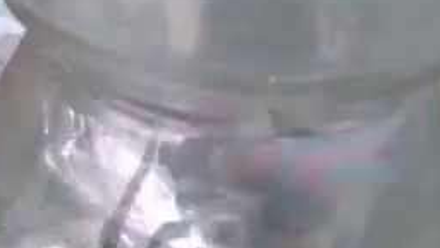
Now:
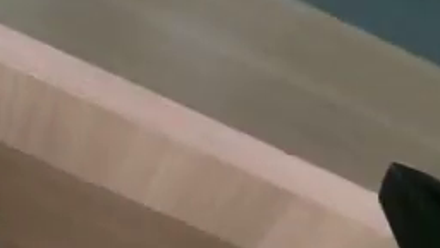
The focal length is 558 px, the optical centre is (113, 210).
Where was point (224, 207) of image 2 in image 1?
out of view
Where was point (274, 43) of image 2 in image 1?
out of view
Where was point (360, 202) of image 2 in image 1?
out of view
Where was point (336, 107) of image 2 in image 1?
out of view
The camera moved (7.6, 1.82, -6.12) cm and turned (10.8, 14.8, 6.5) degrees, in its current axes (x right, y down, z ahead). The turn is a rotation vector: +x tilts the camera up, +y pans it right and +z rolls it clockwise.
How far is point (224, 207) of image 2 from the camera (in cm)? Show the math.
In image 1: out of view, so can't triangulate
Estimated depth ≈ 60.2 cm
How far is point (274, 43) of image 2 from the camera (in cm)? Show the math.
In image 1: out of view, so can't triangulate
Estimated depth ≈ 40.3 cm
